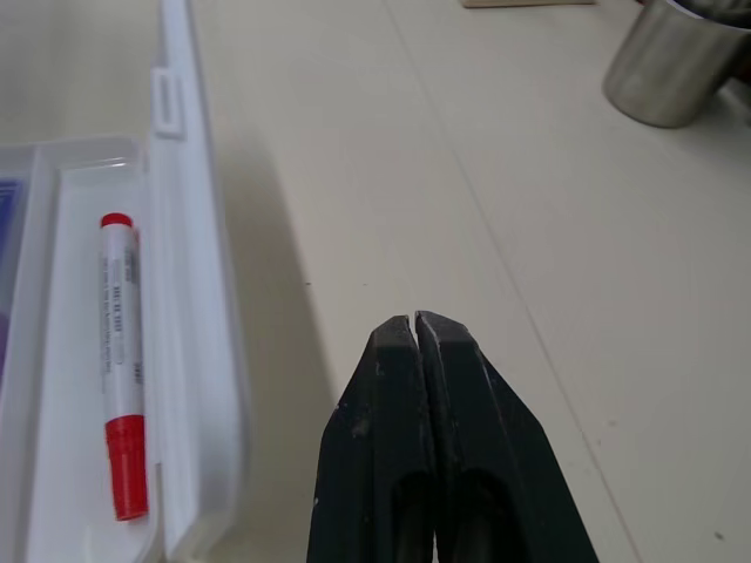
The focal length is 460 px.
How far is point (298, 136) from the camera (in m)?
0.262
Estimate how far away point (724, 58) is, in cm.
27.7
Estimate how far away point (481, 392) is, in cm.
6.7
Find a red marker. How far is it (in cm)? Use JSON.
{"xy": [121, 296], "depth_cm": 18.3}
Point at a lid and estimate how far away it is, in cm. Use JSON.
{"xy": [196, 351], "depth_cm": 8.3}
